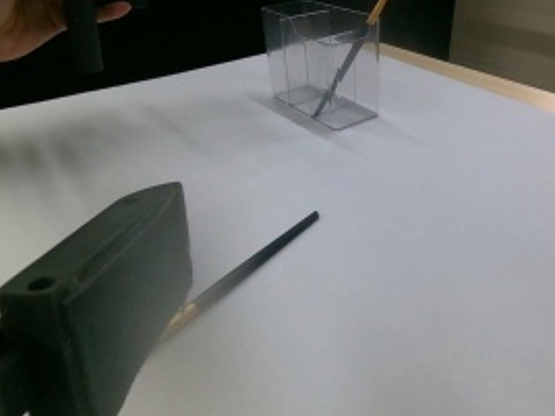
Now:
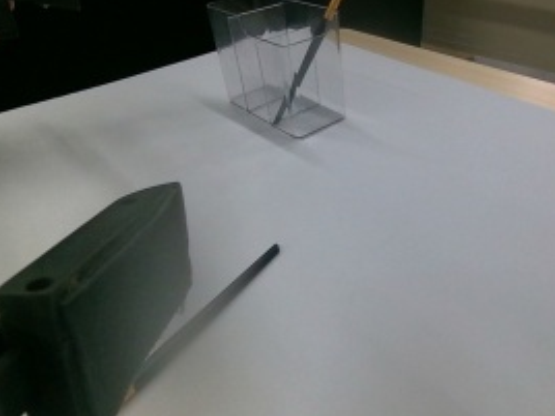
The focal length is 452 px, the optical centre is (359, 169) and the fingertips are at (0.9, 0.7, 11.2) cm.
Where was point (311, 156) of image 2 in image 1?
[346, 145]
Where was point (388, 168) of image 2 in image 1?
[416, 159]
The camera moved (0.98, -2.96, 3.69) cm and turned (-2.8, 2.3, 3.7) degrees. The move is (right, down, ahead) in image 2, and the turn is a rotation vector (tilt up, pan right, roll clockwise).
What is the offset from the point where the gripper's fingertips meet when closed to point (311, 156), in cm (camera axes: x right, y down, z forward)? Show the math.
Match in image 1: (346, 145)
Lens distortion: small
With the camera's turn undone = (346, 145) rotated by (2.8, -2.3, -3.7) degrees = (325, 124)
Parallax in y = 124 − 156 = -32 px
Pixels from centre = 124 − 169 = -45 px
Depth = (focal length × move down − pixels from centre × move ahead) ÷ parallax = (452 × (-2.96) − (-45) × 3.69) ÷ (-32) = (-1337.92 − (-166.05)) ÷ (-32) = -1171.87 ÷ (-32) = 36.6 cm
Right of the camera = (x − centre x) × depth ÷ focal length = (311 − 359) × 36.6 ÷ 452 = -3.9 cm
Down from the camera = (y − centre y) × depth ÷ focal length = (156 − 169) × 36.6 ÷ 452 = -1.1 cm
Offset = (right, down, depth) − fingertips = (-3.9, -1.1, 36.6) − (0.9, 0.7, 11.2) = (-4.8, -1.8, 25.4) cm
Would closing now pinch that exact spot? no
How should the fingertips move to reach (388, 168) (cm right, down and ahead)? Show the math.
Match in image 1: (416, 159)
Lens distortion: small
With the camera's turn undone = (416, 159) rotated by (2.8, -2.3, -3.7) degrees = (396, 134)
Parallax in y = 134 − 168 = -34 px
Pixels from centre = 134 − 169 = -35 px
Depth = (focal length × move down − pixels from centre × move ahead) ÷ parallax = (452 × (-2.96) − (-35) × 3.69) ÷ (-34) = (-1337.92 − (-129.15)) ÷ (-34) = -1208.77 ÷ (-34) = 35.6 cm
Right of the camera = (x − centre x) × depth ÷ focal length = (388 − 359) × 35.6 ÷ 452 = 2.3 cm
Down from the camera = (y − centre y) × depth ÷ focal length = (168 − 169) × 35.6 ÷ 452 = -0.1 cm
Offset = (right, down, depth) − fingertips = (2.3, -0.1, 35.6) − (0.9, 0.7, 11.2) = (1.4, -0.8, 24.4) cm
Would closing now pinch that exact spot? no
